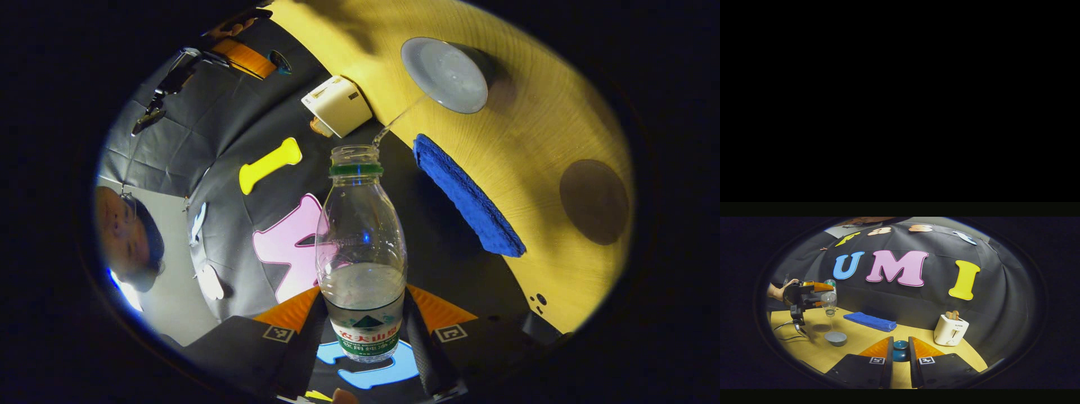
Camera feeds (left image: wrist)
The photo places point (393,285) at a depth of 94 mm.
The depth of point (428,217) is 396 mm.
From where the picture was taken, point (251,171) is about 588 mm away.
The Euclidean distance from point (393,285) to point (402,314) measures 38 mm.
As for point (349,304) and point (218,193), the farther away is point (218,193).
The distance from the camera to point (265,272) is 457 mm.
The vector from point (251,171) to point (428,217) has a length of 631 mm.
